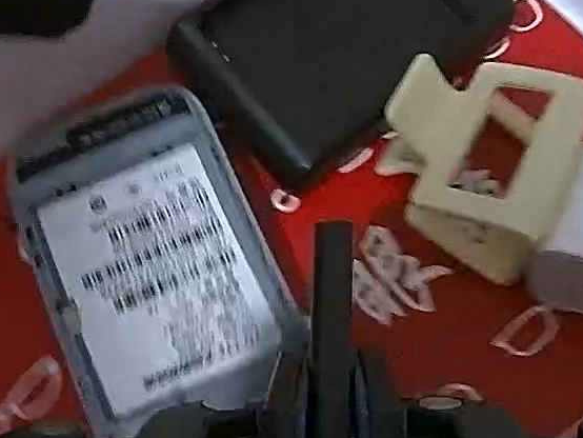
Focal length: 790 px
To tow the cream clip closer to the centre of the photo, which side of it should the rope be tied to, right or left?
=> left
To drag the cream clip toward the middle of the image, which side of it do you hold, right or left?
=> left
